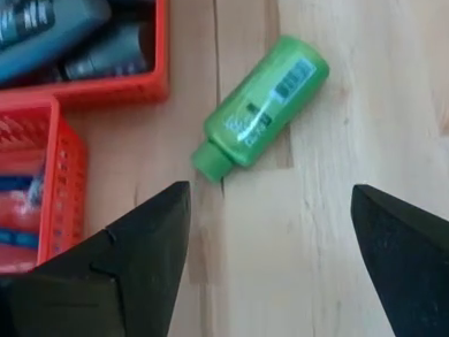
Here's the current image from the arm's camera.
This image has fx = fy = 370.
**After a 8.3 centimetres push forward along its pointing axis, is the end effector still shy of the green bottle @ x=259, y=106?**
yes

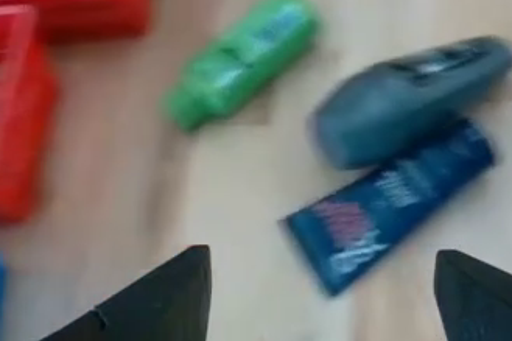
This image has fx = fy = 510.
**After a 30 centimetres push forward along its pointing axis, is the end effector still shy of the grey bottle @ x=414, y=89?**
no

